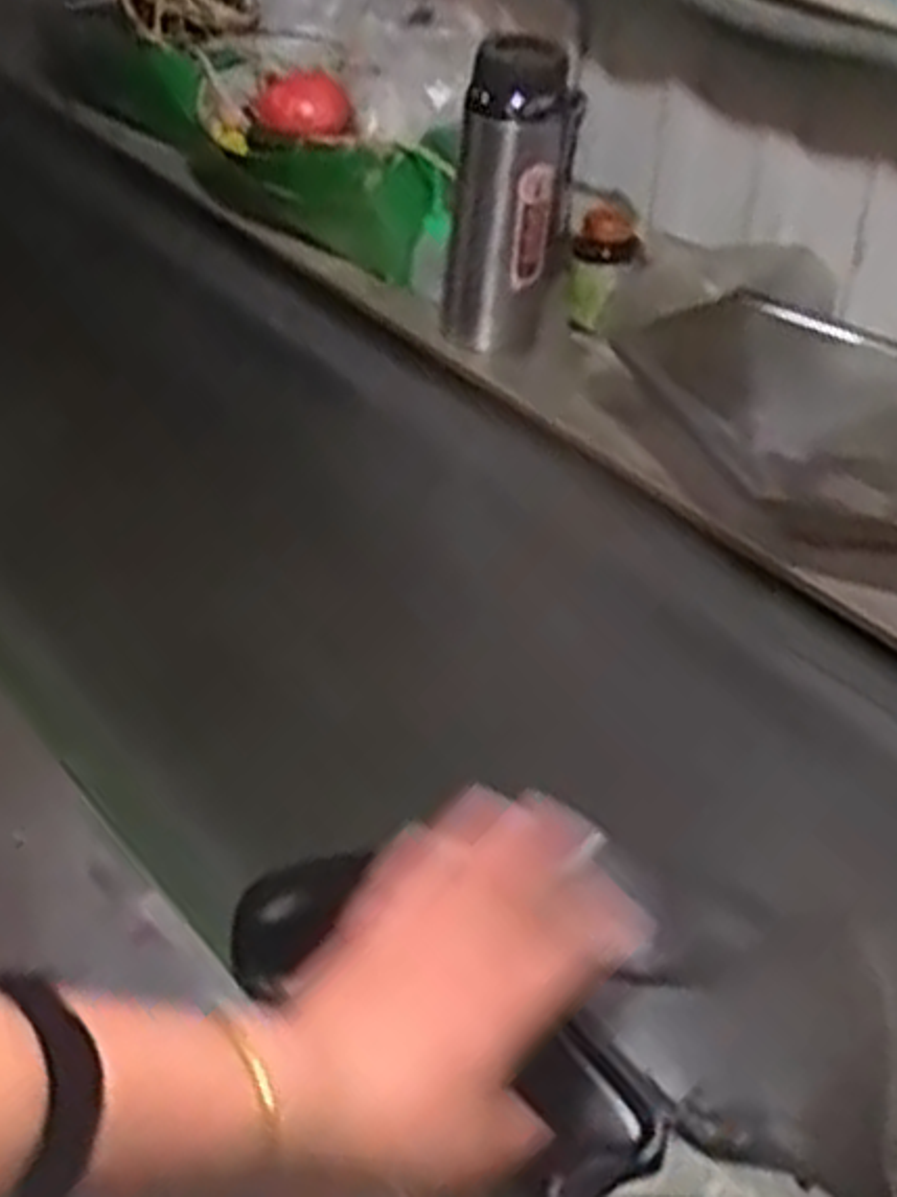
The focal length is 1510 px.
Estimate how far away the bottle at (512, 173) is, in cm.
115.6
